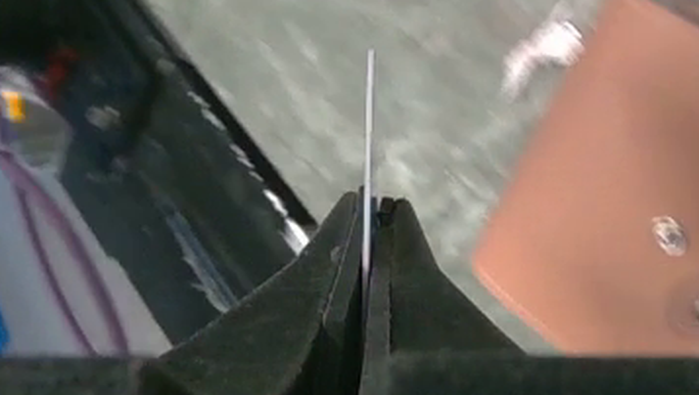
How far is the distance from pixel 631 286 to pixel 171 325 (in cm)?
26.5

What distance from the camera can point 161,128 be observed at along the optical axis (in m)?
0.419

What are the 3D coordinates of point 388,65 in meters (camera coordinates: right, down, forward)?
(0.015, -0.049, 0.307)

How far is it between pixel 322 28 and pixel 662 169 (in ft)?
0.507

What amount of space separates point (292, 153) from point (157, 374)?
1.052 ft

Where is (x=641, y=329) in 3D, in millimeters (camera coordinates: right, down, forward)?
(82, 36, 237)

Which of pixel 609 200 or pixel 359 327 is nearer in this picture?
pixel 359 327

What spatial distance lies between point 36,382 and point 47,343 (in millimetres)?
550

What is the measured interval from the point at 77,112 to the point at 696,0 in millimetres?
334

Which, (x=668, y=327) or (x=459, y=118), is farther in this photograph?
(x=459, y=118)

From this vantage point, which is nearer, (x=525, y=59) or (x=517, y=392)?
(x=517, y=392)

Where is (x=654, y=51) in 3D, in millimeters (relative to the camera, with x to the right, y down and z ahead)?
(80, -38, 214)

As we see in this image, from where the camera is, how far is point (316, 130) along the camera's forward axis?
342 millimetres

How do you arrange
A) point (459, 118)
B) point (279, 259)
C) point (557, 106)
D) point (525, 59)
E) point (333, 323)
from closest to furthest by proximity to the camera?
1. point (333, 323)
2. point (557, 106)
3. point (525, 59)
4. point (459, 118)
5. point (279, 259)

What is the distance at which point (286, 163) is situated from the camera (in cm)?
35.9

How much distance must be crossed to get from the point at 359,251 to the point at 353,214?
0.018 metres

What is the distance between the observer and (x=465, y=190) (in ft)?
0.966

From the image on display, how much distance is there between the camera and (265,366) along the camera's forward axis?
0.252 feet

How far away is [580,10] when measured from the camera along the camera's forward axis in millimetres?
248

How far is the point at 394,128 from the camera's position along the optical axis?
1.023ft

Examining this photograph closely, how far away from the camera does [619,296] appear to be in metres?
0.238

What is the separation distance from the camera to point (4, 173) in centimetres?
54.4

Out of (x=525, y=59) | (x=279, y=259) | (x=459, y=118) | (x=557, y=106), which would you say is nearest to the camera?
(x=557, y=106)
